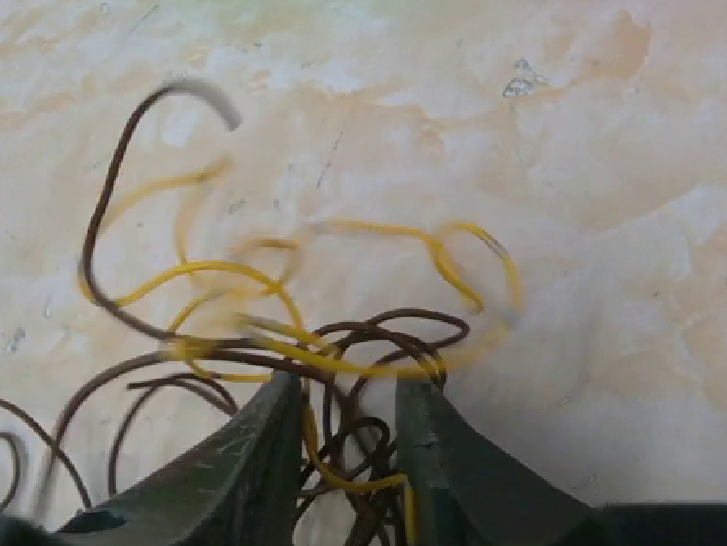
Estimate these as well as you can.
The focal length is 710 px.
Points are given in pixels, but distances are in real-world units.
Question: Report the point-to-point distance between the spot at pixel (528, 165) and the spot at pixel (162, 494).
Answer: around 0.128 m

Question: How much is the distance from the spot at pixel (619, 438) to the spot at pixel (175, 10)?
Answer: around 0.204 m

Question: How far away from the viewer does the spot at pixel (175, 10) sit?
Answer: around 0.252 m

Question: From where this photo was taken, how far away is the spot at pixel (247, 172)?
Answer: around 0.213 m

